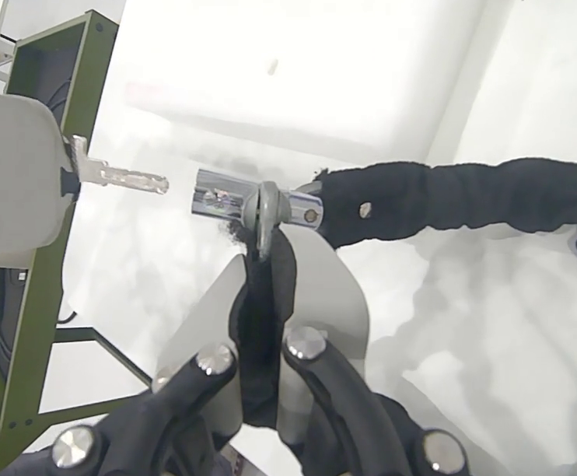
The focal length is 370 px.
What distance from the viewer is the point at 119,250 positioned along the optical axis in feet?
1.249

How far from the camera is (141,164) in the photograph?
0.375m

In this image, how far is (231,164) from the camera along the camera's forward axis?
11.97 inches

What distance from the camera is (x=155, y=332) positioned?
331mm

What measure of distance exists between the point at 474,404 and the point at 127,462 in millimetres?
181

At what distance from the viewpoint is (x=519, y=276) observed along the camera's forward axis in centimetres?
18.5

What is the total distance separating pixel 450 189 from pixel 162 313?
26.0 centimetres

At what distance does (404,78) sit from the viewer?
0.597 ft

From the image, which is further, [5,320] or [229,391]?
[5,320]

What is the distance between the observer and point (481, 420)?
183mm

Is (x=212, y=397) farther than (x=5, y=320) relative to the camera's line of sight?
No

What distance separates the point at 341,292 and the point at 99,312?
367 mm

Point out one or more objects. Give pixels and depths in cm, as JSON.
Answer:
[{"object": "key", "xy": [127, 179], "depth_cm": 14.7}, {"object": "lock", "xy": [219, 198], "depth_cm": 14.1}]

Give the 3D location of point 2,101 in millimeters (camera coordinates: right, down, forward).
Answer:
(-106, -51, 131)

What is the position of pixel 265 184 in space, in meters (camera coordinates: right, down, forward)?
(-0.007, -0.017, 0.125)

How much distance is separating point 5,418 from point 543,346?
0.710m

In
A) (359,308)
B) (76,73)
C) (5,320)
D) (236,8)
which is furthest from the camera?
(5,320)

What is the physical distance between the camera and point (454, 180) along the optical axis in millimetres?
168
